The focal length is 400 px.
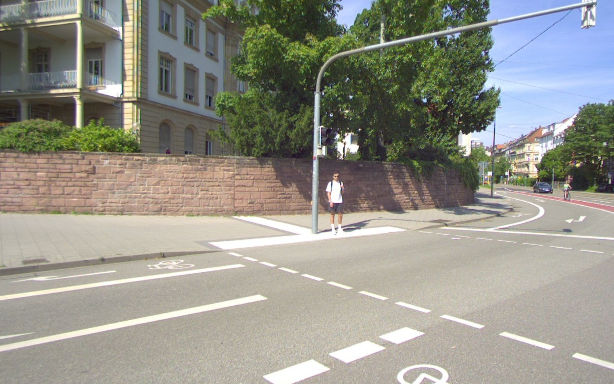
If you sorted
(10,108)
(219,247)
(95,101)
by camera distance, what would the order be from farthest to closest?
1. (10,108)
2. (95,101)
3. (219,247)

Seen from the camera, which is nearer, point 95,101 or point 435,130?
point 95,101

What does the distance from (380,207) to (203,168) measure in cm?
859

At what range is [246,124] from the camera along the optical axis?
17.0 m

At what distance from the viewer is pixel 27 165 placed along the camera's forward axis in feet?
48.2

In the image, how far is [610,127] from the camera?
5713 cm

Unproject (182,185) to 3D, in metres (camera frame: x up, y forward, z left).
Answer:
(0.25, 15.52, 4.78)

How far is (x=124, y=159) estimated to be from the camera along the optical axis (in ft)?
49.4

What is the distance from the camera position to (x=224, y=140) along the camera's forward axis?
16.0 metres

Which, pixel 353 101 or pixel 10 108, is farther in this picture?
pixel 10 108

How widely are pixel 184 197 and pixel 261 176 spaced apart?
10.1ft

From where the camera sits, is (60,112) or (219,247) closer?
(219,247)

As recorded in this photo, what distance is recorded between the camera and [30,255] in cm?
780

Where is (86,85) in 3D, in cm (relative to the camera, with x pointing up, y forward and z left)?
(677, 2679, 1455)

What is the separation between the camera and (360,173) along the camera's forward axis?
18.5 meters

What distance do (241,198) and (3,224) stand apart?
752cm

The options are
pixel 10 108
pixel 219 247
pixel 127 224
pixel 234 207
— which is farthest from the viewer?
pixel 10 108

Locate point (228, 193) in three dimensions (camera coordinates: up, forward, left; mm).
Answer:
(-54, 16028, 3089)

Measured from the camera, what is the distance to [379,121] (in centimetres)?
1901

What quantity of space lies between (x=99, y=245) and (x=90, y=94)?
19.5 m

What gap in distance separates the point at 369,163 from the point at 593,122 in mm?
71820

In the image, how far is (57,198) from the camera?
1485cm

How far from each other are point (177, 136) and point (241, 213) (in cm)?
1709
